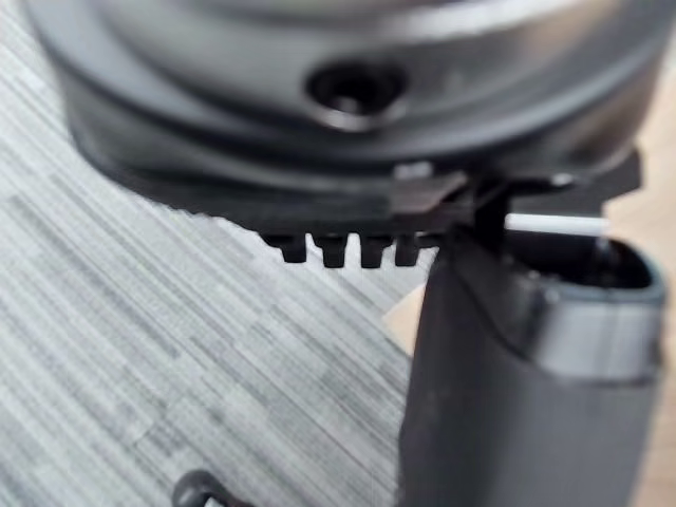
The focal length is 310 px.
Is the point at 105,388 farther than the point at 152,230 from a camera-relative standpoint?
No

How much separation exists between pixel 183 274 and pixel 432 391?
22.99 inches

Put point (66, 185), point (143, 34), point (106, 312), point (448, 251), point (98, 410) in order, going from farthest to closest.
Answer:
point (66, 185) → point (106, 312) → point (98, 410) → point (448, 251) → point (143, 34)

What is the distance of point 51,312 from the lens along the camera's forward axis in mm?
484

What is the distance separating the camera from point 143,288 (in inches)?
20.84

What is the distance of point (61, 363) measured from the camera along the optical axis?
0.464 metres

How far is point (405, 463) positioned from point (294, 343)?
50.6cm

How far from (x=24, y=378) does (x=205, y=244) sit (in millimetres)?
315

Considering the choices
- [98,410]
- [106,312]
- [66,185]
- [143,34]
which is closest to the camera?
[143,34]

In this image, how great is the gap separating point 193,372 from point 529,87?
568 millimetres

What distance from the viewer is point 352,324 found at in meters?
0.601

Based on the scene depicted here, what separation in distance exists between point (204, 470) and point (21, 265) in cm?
43.3

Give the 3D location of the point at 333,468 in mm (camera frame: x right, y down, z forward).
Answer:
(-31, 308, 506)

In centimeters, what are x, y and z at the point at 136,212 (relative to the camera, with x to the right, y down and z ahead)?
(-39.2, -11.3, 57.2)

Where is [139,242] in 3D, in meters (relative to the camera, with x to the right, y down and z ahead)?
(-0.374, -0.058, 0.555)

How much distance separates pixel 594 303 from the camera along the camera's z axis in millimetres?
39

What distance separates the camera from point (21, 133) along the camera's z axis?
0.570 meters

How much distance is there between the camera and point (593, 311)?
0.039 m

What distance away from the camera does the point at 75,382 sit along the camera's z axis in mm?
460

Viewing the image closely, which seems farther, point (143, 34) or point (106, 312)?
point (106, 312)

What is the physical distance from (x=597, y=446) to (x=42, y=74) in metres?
0.983

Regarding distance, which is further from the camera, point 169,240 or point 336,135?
point 169,240

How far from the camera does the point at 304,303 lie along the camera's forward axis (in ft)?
1.942
